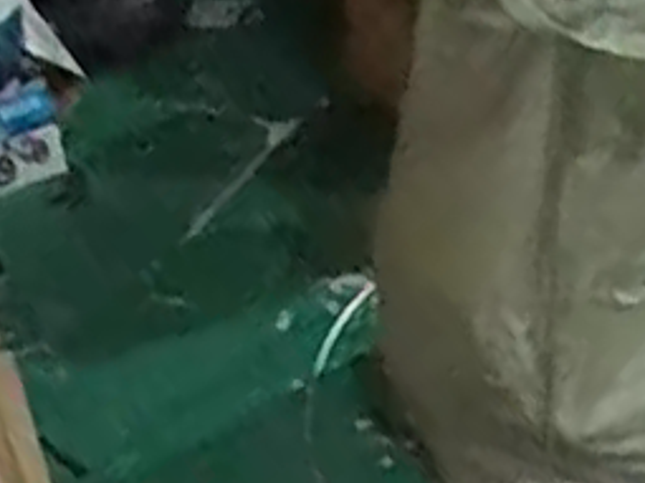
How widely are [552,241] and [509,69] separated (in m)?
0.188

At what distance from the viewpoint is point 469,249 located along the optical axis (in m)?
1.533

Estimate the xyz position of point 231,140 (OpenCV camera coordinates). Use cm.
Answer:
(-14.5, -16.2, 234.1)

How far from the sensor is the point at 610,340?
1528mm

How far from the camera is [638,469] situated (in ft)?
5.189

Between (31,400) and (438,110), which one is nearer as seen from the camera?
(438,110)

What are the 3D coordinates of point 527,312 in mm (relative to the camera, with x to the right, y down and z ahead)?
(214, 74, 1509)

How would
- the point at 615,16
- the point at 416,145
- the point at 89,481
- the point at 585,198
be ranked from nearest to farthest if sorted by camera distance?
the point at 615,16, the point at 585,198, the point at 416,145, the point at 89,481

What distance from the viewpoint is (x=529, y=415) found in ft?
5.186

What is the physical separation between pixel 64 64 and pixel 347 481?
0.825m

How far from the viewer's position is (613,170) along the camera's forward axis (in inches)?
55.63

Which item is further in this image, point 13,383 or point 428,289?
point 13,383

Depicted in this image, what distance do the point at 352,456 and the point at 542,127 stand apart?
0.629 meters

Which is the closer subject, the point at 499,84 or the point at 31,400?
the point at 499,84

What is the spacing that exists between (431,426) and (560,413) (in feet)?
0.698

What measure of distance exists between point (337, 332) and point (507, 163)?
664 mm

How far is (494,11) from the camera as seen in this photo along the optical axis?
1.357 meters

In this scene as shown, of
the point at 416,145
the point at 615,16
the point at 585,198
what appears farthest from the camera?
the point at 416,145

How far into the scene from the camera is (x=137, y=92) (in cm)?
225.7

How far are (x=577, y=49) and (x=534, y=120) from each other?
0.102m

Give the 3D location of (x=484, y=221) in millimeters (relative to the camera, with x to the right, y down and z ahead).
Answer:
(166, -21, 1489)

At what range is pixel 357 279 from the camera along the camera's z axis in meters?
2.033

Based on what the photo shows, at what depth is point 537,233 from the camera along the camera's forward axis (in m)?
1.444
